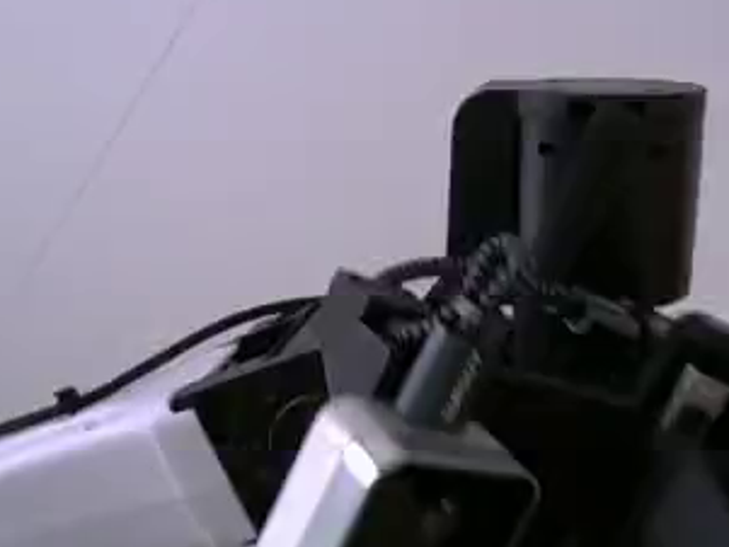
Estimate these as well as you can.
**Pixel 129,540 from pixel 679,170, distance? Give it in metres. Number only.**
0.205

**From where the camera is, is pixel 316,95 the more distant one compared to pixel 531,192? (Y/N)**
Y

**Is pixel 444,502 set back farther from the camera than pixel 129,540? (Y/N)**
N

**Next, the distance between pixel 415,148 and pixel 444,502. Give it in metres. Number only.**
0.690

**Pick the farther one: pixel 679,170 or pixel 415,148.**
pixel 415,148

